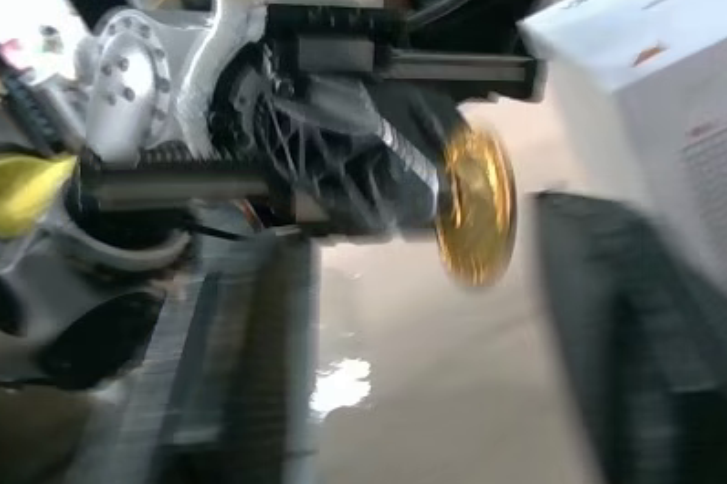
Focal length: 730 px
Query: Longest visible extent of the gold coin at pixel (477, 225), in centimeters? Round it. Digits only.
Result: 2
